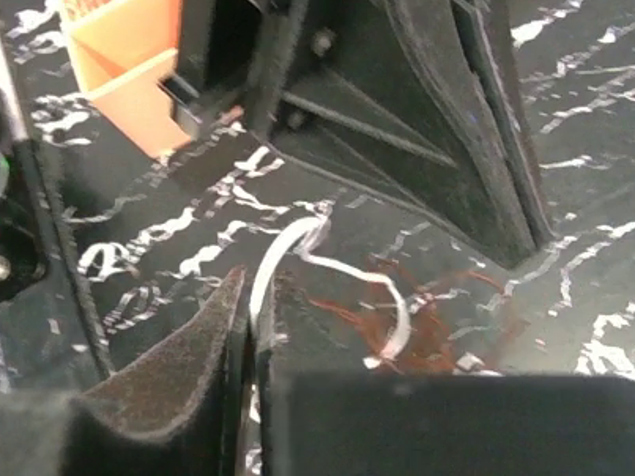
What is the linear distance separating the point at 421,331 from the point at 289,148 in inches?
9.29

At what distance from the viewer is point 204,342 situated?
3.82 inches

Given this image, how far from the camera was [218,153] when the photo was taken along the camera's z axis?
18.92 inches

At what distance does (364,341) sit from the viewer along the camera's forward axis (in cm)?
41.0

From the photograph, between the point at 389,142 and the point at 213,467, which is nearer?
the point at 213,467

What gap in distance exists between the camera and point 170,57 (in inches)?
16.12

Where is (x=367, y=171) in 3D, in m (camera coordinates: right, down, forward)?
(0.014, -0.019, 0.192)

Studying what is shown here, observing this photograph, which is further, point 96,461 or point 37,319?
point 37,319

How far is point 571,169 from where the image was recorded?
41.2cm

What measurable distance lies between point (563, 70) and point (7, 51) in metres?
0.453

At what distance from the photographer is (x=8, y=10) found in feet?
1.950

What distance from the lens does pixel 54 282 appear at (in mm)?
480

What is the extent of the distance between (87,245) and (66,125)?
4.26 inches

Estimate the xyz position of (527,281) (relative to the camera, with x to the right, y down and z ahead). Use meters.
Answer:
(0.119, 0.024, 0.396)

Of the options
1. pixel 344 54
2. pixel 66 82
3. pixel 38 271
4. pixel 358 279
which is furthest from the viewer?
pixel 66 82

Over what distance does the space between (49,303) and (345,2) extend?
0.388m

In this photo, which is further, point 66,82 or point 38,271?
point 66,82

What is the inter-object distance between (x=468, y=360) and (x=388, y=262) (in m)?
0.075

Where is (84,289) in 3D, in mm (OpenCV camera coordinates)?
(-163, 35, 472)

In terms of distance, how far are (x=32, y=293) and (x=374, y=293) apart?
0.811 ft

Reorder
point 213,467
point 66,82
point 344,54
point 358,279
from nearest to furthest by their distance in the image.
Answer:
point 213,467 < point 344,54 < point 358,279 < point 66,82

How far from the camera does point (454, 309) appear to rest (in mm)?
402

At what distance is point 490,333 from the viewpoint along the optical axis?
1.286ft
